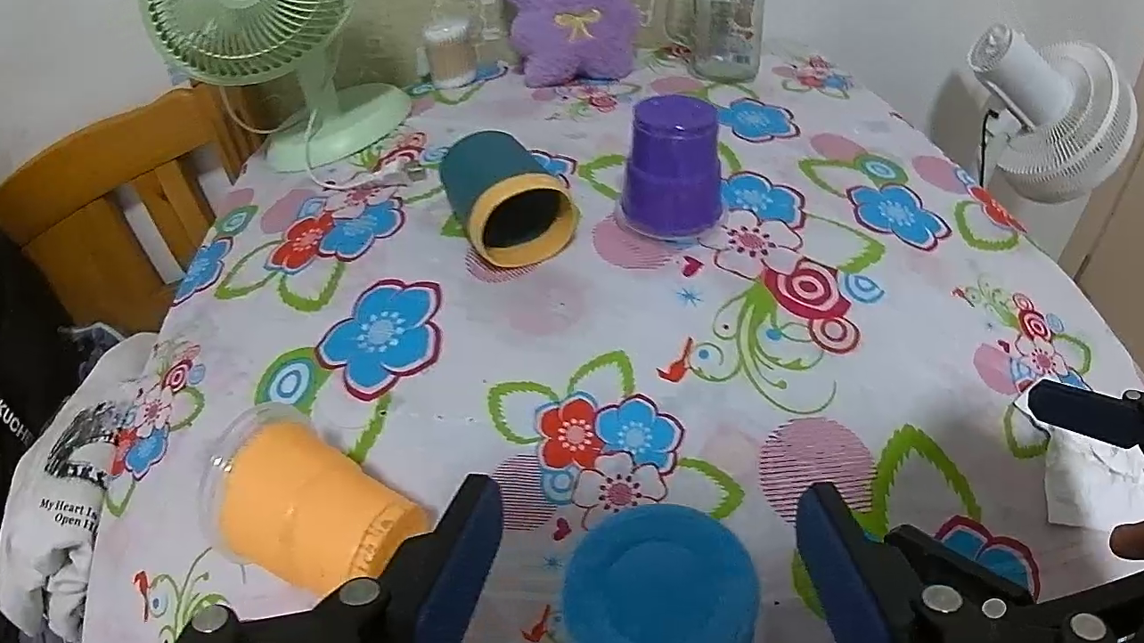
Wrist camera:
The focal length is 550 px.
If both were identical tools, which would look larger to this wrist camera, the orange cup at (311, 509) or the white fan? The orange cup.
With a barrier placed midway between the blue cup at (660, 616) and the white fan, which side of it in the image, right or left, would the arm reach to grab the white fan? Right.
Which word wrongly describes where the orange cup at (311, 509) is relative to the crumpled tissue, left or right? Right.
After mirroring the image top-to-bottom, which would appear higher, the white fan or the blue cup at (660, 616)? The blue cup.
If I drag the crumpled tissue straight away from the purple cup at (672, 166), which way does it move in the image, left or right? Right.
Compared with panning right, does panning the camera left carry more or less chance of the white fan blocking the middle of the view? Less.
